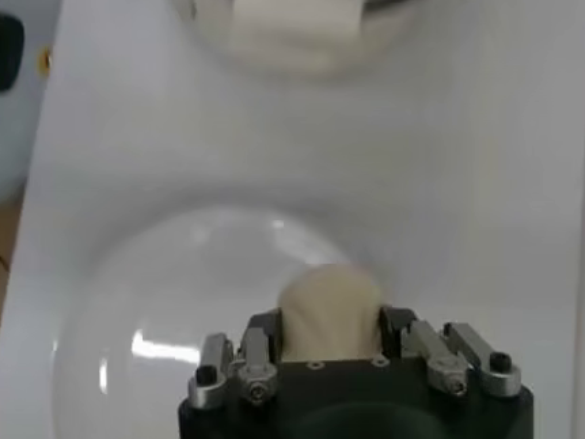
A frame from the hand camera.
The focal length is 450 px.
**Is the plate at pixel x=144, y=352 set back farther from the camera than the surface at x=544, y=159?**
no

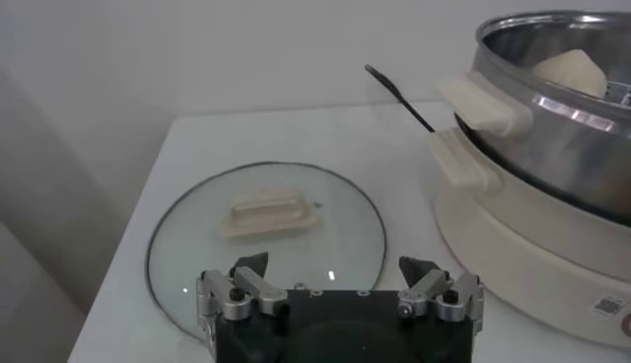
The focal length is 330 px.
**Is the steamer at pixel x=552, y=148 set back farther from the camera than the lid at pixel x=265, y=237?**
no

